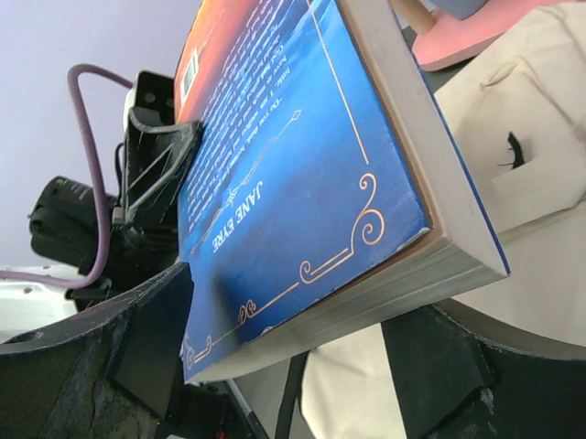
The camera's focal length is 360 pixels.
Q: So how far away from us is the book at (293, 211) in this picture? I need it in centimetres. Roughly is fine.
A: Roughly 10 cm.
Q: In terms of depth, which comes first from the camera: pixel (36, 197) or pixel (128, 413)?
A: pixel (128, 413)
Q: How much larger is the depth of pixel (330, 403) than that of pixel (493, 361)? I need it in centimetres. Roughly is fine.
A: by 22 cm
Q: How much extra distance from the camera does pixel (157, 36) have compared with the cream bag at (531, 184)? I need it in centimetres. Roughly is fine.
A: Something like 46 cm.
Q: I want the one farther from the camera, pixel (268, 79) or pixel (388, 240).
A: Pixel (268, 79) is further.
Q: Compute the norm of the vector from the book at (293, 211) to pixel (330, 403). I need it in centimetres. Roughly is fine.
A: Straight line: 24 cm.
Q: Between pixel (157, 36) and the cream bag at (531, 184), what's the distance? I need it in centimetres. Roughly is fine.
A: Approximately 72 cm.
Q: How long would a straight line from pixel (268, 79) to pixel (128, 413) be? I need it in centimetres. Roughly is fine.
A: About 11 cm.
